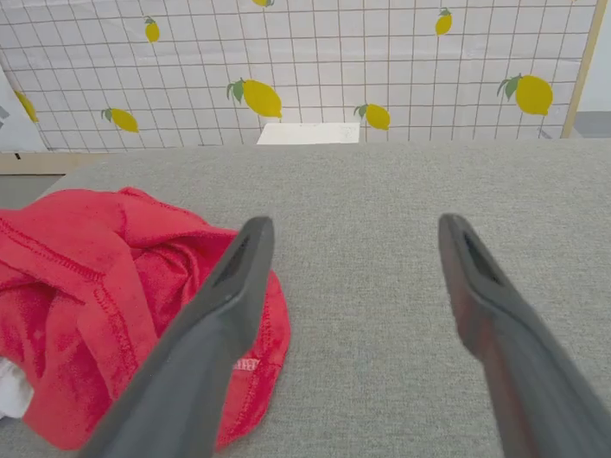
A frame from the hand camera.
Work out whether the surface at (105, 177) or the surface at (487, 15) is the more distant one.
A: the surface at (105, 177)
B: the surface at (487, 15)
B
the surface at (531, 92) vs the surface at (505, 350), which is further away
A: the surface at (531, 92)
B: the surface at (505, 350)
A
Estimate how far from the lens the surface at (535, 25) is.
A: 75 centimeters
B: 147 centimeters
A
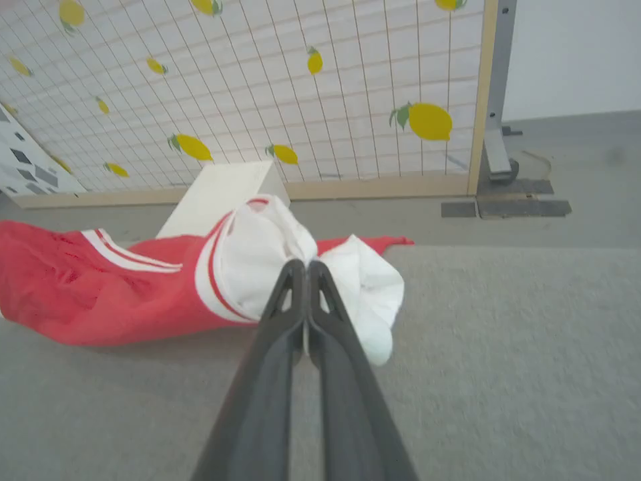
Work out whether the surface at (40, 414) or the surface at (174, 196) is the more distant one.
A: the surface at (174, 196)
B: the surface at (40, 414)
A
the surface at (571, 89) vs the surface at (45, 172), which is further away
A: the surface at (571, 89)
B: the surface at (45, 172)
B
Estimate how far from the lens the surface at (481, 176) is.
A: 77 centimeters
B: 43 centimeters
A
